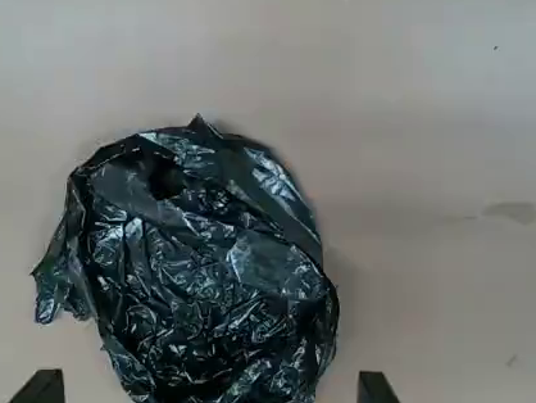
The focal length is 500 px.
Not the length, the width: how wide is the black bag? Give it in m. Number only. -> 0.369
